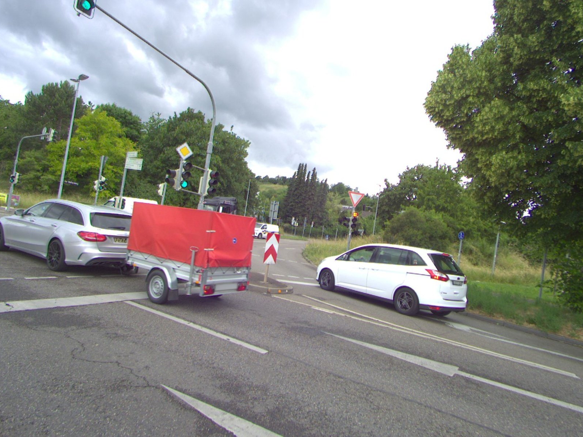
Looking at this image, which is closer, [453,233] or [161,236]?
[161,236]

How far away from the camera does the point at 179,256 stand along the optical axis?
595cm

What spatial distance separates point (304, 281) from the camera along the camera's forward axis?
12.2 metres

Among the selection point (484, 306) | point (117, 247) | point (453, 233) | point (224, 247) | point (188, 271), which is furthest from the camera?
point (453, 233)

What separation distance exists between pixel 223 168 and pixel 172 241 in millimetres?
54505

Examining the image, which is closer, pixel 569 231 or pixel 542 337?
pixel 542 337

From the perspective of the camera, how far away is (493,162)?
10105 mm

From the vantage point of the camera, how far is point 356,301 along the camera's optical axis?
939 cm

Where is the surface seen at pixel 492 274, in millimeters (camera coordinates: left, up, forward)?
(-13592, -3678, 24127)

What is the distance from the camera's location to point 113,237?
7102 mm

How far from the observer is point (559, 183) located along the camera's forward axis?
30.7ft

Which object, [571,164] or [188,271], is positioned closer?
[188,271]

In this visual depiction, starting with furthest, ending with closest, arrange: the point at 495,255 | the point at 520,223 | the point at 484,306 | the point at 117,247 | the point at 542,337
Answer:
the point at 495,255
the point at 520,223
the point at 484,306
the point at 542,337
the point at 117,247

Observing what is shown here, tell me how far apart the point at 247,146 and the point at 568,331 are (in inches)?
2287

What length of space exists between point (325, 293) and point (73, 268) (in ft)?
20.1

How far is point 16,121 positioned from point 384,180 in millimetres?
50944

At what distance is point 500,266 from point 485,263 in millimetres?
1138

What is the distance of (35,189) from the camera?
153 feet

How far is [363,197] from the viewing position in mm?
17944

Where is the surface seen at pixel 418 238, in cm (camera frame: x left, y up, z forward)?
(-908, -140, 2559)

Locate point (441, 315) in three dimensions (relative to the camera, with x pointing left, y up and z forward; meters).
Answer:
(-3.96, -2.45, 9.38)

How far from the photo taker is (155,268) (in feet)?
20.7

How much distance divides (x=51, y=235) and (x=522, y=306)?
12.8 meters
